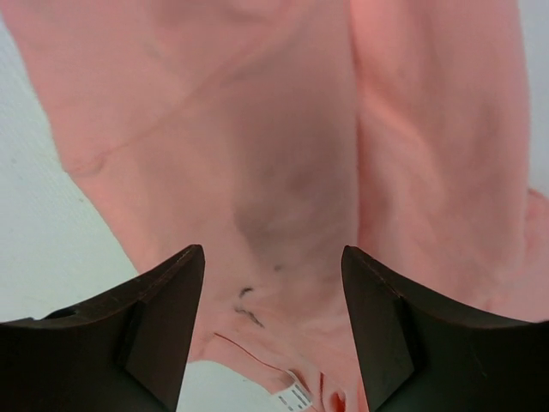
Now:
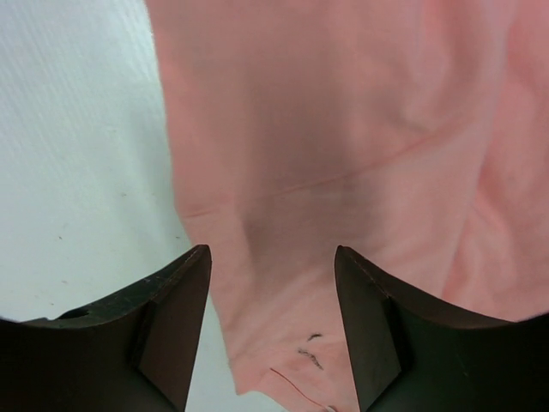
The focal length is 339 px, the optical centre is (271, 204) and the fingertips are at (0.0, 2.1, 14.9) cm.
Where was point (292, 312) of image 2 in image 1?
[214, 267]
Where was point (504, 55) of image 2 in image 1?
out of view
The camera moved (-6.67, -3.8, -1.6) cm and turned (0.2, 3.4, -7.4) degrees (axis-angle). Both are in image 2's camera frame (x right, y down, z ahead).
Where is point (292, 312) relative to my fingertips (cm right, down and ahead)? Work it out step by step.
Match in image 1: (214, 267)
Lens distortion: small
Corrected for the turn = (214, 267) rotated by (-0.2, -3.4, 7.4) degrees = (185, 260)
Disparity in x = 185 - 292 = -107 px
Pixels from centre = 185 - 271 = -86 px
Depth = (focal length * move right - pixels from centre * move ahead) / disparity = (339 * (-6.67) - (-86) * (-1.6)) / (-107) = (-2261.13 - 137.6) / (-107) = -2398.73 / (-107) = 22.4 cm
Right of the camera = (x - centre x) * depth / focal length = (292 - 271) * 22.4 / 339 = 1.4 cm
Down from the camera = (y - centre y) * depth / focal length = (312 - 204) * 22.4 / 339 = 7.1 cm
From the fingertips = (right, down, depth) - fingertips = (1.4, 7.1, 22.4) - (0.0, 2.1, 14.9) = (1.4, 5.0, 7.5) cm
Between the fingers? no
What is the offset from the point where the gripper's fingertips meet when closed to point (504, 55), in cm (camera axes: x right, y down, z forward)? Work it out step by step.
Match in image 1: out of view, so can't triangulate
Depth by eye ≈ 14.8 cm
Right of the camera ≈ 10.3 cm
Down from the camera ≈ -6.6 cm
From the fingertips = (right, down, depth) - fingertips = (10.3, -6.6, 14.8) - (0.0, 2.1, 14.9) = (10.3, -8.7, -0.1) cm
Between the fingers? no
